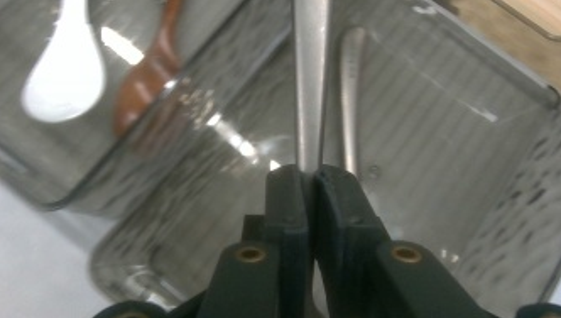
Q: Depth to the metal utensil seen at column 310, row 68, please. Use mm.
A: It's about 83 mm away.
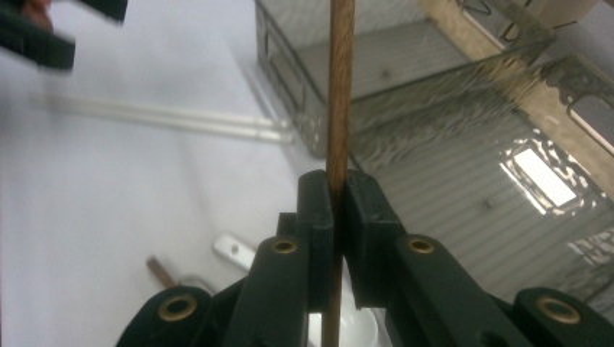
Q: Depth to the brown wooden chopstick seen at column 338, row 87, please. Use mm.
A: It's about 85 mm away.
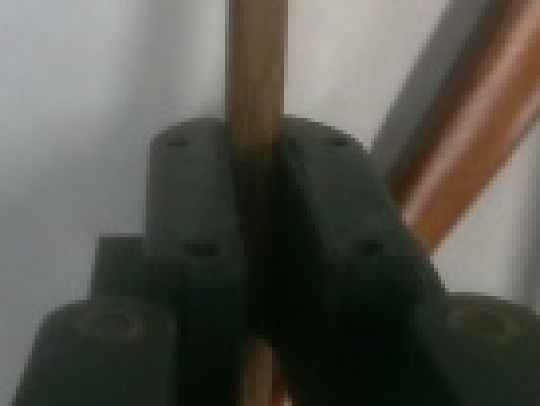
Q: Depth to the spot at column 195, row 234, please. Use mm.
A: It's about 76 mm away.
